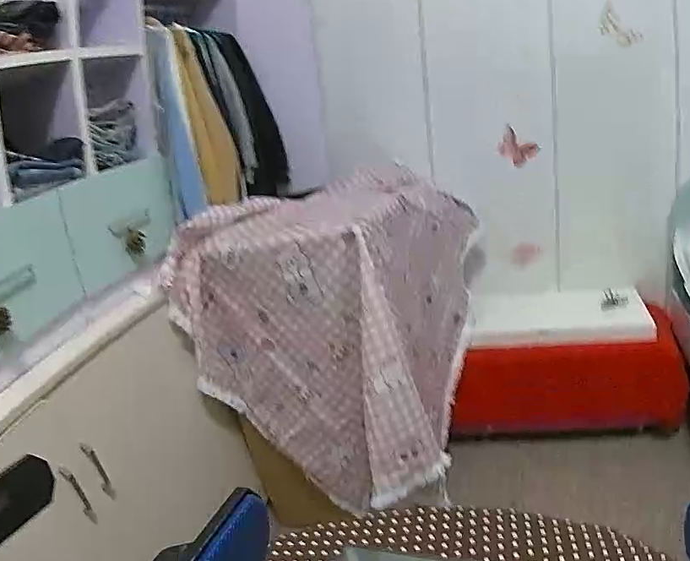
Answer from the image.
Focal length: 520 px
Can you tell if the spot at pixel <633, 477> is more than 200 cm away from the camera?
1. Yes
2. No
2
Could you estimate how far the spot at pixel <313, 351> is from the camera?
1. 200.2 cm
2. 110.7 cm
2
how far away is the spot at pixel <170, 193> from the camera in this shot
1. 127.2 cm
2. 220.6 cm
1
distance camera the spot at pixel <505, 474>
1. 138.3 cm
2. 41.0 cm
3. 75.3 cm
1
